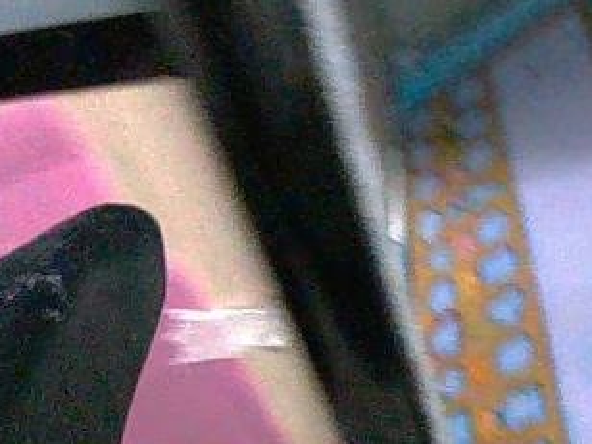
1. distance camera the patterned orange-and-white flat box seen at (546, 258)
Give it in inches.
21.1 in
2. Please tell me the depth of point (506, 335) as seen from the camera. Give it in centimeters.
53.4 cm
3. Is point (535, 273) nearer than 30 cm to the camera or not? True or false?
False
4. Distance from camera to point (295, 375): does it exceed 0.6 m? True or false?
False
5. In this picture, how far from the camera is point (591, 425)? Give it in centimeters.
45.7 cm
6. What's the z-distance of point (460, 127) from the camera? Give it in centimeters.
66.5 cm
